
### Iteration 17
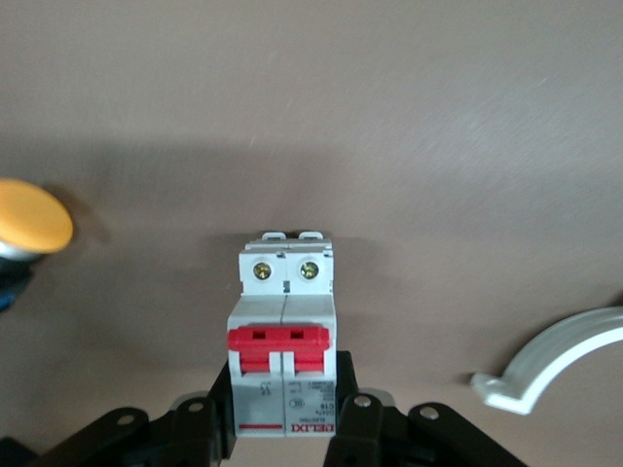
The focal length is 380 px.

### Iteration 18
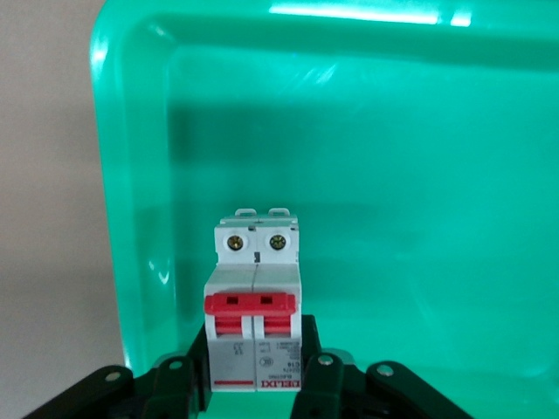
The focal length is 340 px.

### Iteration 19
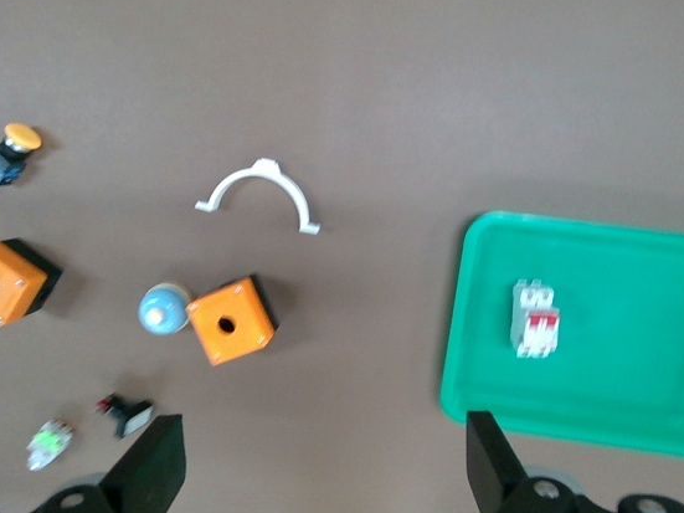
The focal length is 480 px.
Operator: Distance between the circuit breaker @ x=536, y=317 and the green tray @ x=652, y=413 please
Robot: Roughly 22.9 cm in a straight line.
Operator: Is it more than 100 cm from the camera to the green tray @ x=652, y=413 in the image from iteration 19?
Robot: no
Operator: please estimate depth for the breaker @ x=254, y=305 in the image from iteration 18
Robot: It's 12.3 cm away.
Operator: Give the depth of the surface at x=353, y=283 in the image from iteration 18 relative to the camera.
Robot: Roughly 21.5 cm from the viewpoint.
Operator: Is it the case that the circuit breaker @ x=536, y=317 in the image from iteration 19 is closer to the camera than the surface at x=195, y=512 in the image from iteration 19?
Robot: yes
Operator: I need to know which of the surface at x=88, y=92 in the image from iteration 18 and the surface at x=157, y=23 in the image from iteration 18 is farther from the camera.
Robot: The surface at x=88, y=92 in the image from iteration 18.
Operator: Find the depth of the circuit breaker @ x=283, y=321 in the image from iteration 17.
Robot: I'd estimate 13.0 cm.
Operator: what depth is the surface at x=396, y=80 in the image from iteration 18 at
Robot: That's 17.2 cm.
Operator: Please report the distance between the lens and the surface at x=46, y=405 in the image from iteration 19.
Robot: The surface at x=46, y=405 in the image from iteration 19 sits about 68.7 cm away.
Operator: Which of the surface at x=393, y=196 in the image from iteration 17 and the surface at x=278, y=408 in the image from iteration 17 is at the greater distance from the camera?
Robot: The surface at x=393, y=196 in the image from iteration 17 sits farther back.
